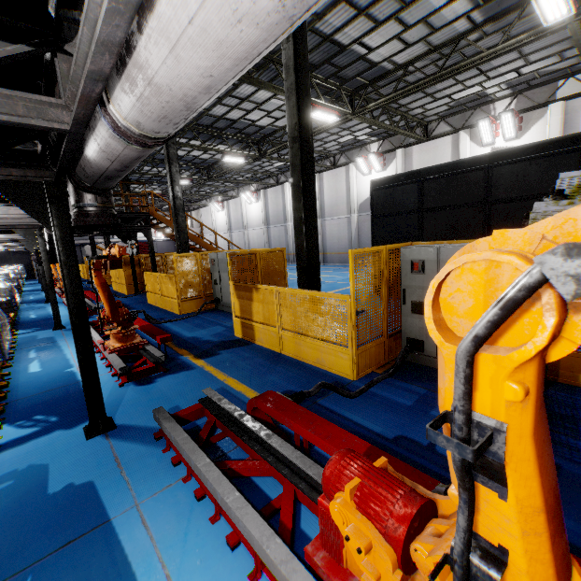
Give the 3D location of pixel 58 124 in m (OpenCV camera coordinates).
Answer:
(-1.68, -1.20, 2.14)

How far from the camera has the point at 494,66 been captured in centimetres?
1286

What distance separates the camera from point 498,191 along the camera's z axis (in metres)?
8.64

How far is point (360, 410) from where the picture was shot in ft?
14.1

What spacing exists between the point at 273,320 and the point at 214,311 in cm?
522

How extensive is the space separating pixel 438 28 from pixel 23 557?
15.3m

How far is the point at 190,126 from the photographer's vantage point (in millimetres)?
16623

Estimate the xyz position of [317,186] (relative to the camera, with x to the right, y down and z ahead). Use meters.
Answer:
(2.32, -9.14, 26.19)

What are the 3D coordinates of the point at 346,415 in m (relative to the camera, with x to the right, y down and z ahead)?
(0.78, 1.75, 4.21)

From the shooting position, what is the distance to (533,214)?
89 centimetres

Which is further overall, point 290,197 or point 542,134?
point 290,197

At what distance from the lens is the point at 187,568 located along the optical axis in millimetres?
2352

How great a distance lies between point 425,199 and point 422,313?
6364 mm

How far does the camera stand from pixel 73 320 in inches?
153

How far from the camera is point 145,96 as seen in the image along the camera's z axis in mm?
1582

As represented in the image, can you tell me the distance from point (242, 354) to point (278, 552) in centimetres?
484

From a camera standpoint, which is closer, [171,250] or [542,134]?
[542,134]

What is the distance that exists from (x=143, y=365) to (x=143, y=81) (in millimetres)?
5989

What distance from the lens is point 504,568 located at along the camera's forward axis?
3.02 feet

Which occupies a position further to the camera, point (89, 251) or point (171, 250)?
point (171, 250)

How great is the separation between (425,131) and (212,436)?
2156 centimetres

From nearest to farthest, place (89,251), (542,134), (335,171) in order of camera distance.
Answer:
1. (542,134)
2. (335,171)
3. (89,251)

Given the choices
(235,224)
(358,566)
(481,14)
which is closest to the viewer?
(358,566)
